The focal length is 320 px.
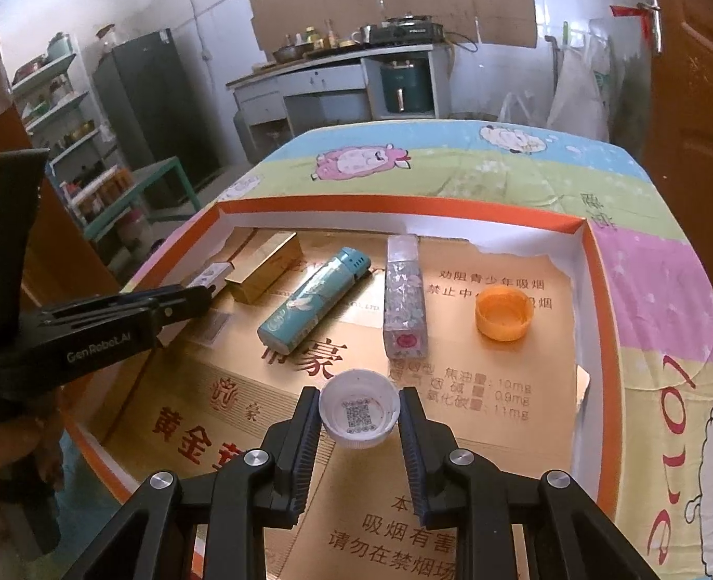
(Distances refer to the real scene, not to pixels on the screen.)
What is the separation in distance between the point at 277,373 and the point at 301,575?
0.333ft

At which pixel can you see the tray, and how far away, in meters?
[594, 321], 0.126 meters

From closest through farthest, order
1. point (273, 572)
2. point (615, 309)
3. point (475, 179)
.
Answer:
point (273, 572) < point (615, 309) < point (475, 179)

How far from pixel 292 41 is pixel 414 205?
223.1 centimetres

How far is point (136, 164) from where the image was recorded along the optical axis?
197.1 centimetres

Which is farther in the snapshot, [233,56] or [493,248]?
[233,56]

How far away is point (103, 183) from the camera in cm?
102.3

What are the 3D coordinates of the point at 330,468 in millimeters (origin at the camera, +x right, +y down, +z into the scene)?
(-11, 75, 121)

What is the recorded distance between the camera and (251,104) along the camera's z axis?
161.8cm

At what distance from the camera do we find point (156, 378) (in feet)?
0.576

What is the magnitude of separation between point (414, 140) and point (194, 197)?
1.432m

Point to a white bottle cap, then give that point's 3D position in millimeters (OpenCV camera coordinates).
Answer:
(360, 408), at (2, 45, 115)

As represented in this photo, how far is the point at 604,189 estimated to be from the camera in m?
0.242

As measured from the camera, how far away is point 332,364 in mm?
157

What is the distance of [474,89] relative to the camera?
147.0cm

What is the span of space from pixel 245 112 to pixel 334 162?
1739 mm

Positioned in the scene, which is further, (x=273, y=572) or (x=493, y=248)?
(x=493, y=248)

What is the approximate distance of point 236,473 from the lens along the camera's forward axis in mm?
65

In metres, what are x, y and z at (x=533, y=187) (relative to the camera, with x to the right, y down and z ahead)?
(0.163, -0.098, 0.255)
